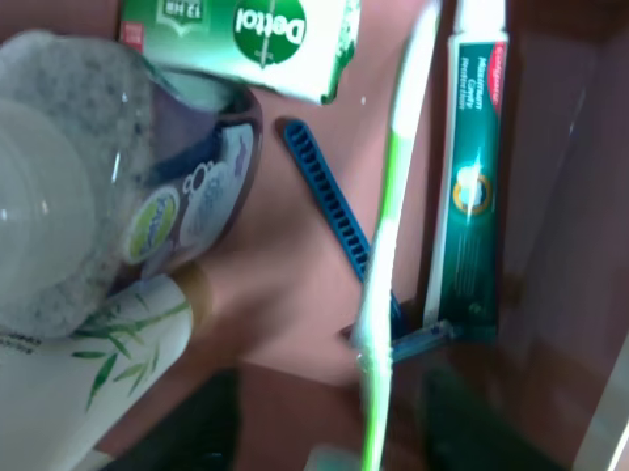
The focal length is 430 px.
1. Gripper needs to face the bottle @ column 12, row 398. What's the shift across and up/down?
Move 77 mm left and 11 mm down.
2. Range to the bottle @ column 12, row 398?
106 mm, roughly.
